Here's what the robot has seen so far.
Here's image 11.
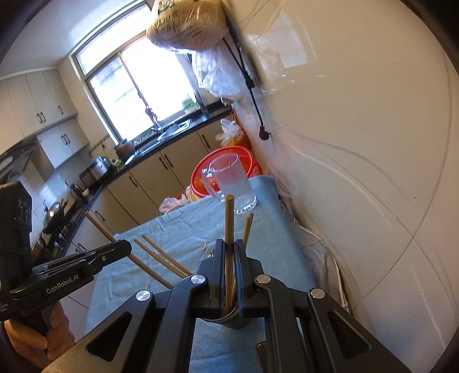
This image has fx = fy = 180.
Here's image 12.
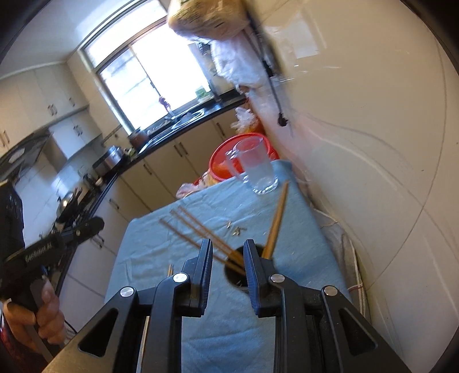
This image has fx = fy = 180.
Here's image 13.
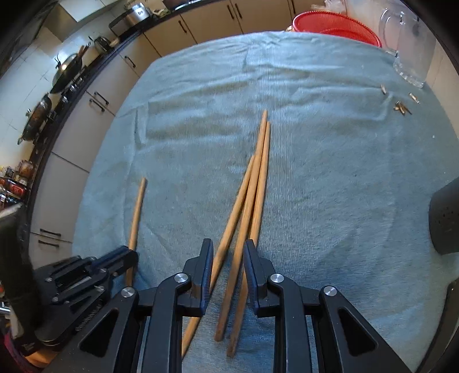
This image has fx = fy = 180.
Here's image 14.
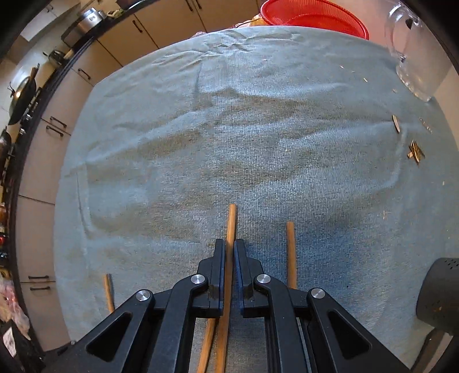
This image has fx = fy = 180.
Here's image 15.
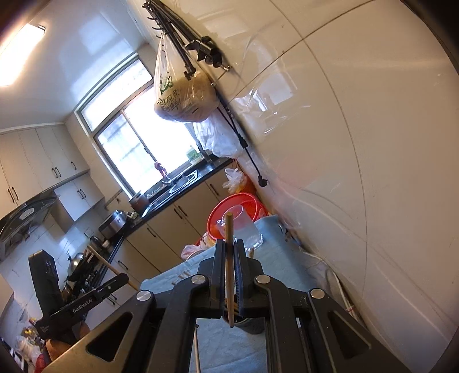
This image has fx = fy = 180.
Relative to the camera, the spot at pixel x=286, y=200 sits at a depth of 0.642 metres.
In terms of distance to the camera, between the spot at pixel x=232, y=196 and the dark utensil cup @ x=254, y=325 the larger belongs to the spot at pixel x=232, y=196.
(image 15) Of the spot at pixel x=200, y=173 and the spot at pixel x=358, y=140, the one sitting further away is the spot at pixel x=200, y=173.
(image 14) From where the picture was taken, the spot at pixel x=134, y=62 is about 0.230 metres away.
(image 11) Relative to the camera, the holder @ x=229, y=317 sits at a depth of 0.207 metres.
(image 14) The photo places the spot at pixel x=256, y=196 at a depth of 0.131 metres.
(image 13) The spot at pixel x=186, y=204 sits 0.177 metres from the camera.
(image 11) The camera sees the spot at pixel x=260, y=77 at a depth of 0.389 metres.
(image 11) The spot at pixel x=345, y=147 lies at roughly 0.211 metres from the camera.
